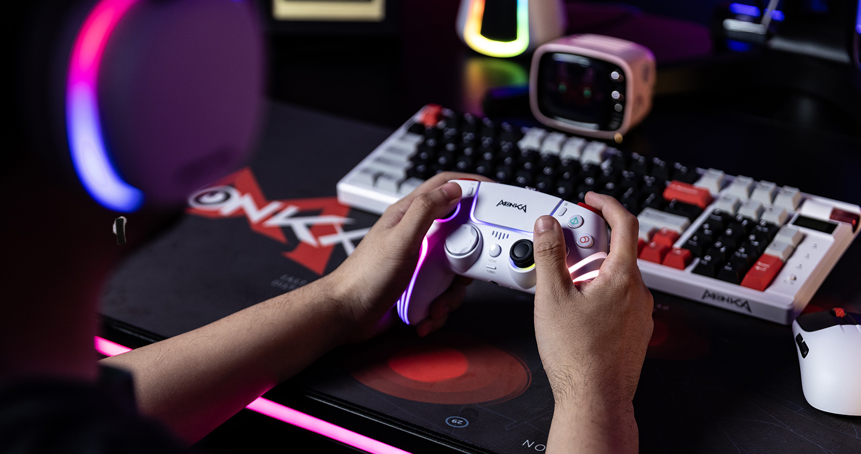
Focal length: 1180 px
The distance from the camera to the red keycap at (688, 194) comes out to 988 mm.
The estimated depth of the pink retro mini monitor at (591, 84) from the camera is 1140 mm.
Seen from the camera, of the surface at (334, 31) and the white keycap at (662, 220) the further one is the surface at (334, 31).
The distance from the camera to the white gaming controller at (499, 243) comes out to 878 mm.
